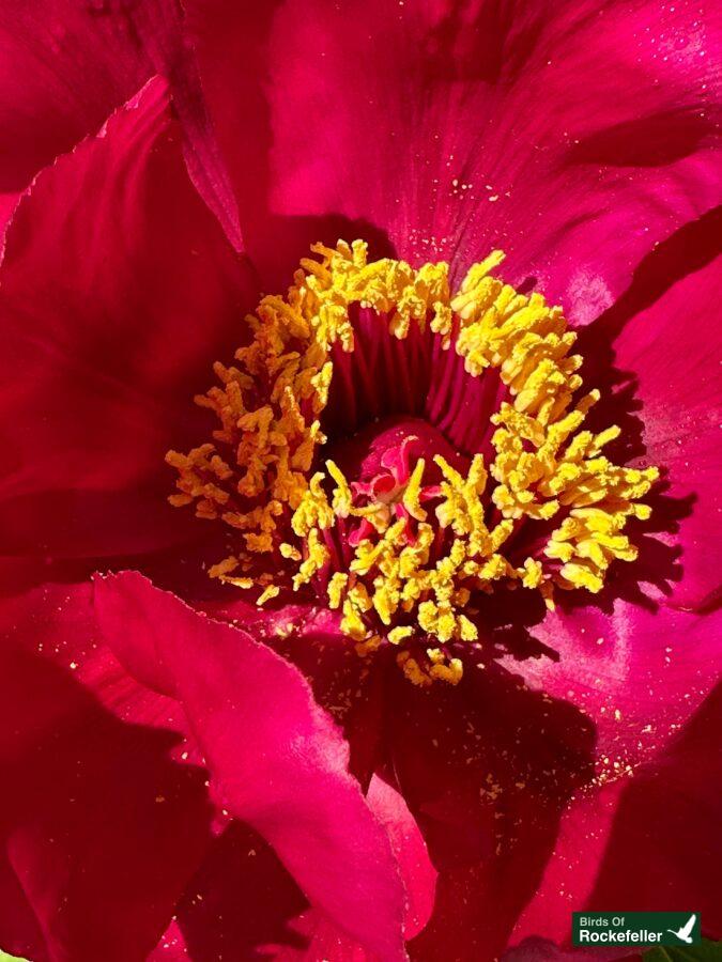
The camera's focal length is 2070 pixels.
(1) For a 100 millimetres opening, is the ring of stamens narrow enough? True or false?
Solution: true
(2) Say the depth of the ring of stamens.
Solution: roughly 231 millimetres
